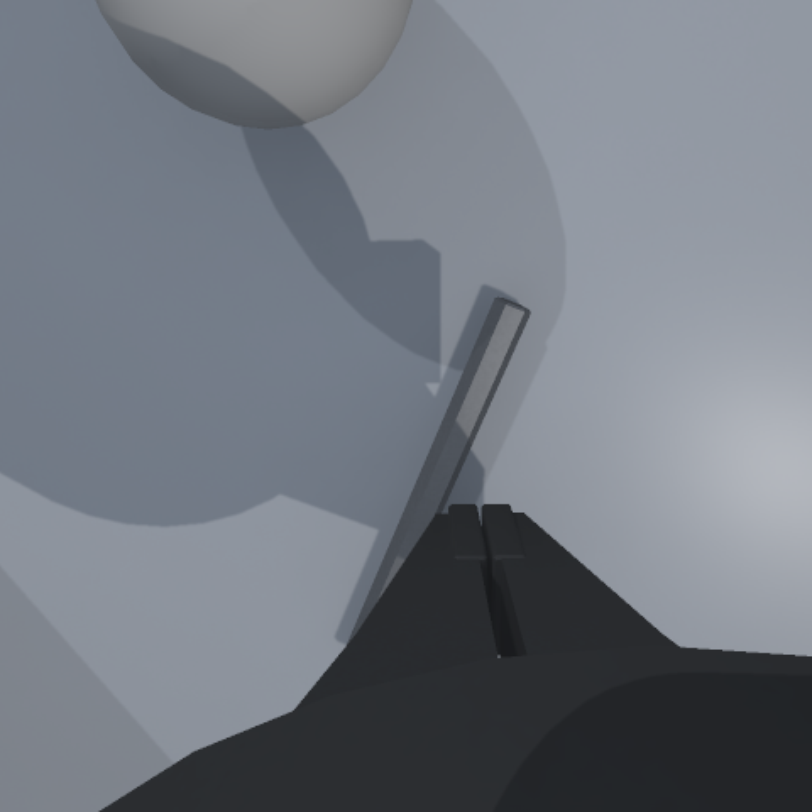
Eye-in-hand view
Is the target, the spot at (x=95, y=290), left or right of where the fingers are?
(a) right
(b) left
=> (b)
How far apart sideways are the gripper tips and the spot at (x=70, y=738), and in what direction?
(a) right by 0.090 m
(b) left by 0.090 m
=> (b)
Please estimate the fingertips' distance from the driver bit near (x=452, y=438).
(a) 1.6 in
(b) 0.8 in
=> (b)
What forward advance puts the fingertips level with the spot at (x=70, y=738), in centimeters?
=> 1.1 cm
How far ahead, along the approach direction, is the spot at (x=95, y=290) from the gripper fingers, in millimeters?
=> 9 mm
